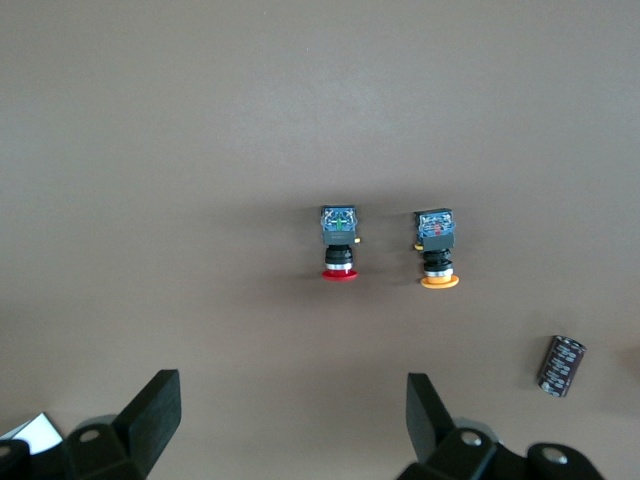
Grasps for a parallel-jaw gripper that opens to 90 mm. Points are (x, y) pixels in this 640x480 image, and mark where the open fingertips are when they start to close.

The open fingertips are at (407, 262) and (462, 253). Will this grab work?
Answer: Yes

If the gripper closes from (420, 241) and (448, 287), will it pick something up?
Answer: No

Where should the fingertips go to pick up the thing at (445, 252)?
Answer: [[410, 260], [461, 226]]

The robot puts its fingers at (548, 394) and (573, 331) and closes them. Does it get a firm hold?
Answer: Yes

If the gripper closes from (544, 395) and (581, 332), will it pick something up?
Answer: Yes

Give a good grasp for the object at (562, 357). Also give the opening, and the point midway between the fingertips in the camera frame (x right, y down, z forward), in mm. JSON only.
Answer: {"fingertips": [[528, 355], [580, 370]], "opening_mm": 64, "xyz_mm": [265, 138, 437]}

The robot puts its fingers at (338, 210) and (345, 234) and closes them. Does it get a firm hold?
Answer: No

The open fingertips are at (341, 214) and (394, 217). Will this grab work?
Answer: No

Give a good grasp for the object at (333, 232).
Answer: [[313, 223], [365, 222]]

